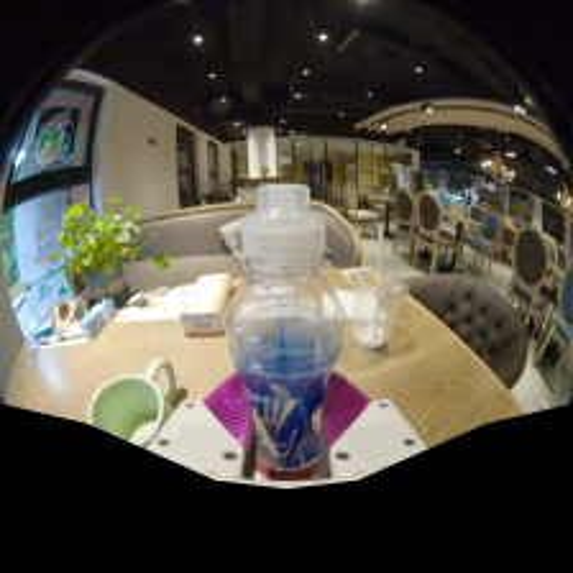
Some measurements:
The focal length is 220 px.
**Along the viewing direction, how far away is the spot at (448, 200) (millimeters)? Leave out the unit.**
4981

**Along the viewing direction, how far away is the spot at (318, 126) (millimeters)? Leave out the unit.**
4749

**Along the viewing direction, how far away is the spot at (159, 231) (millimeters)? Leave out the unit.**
1318

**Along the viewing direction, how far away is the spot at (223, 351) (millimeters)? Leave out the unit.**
339

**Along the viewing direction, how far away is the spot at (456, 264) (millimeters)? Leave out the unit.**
2242

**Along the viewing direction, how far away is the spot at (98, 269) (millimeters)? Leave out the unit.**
394

